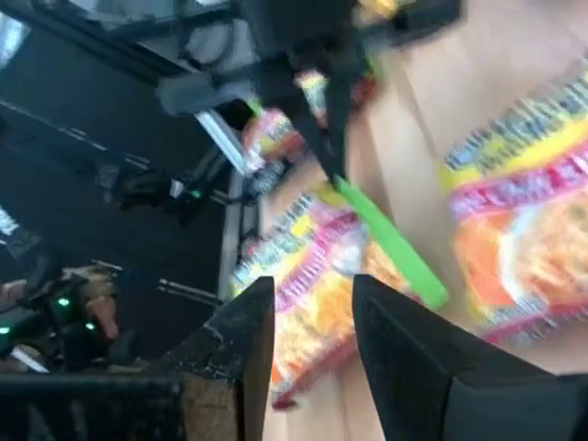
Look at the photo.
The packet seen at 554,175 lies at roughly 0.153 metres from the camera.
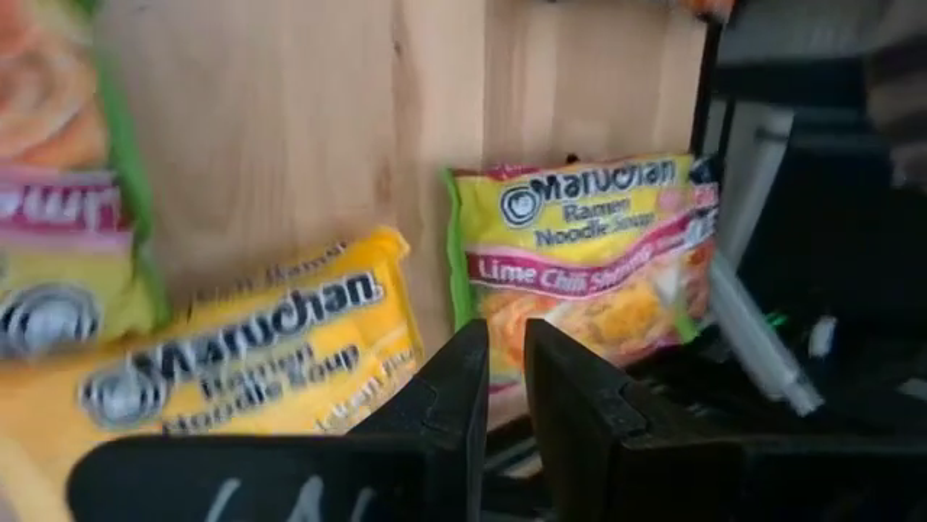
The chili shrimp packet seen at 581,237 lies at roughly 0.223 metres from the camera.
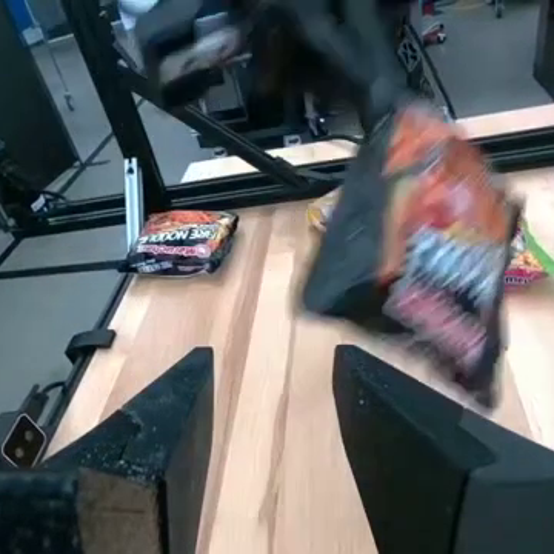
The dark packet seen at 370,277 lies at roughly 0.189 metres from the camera.
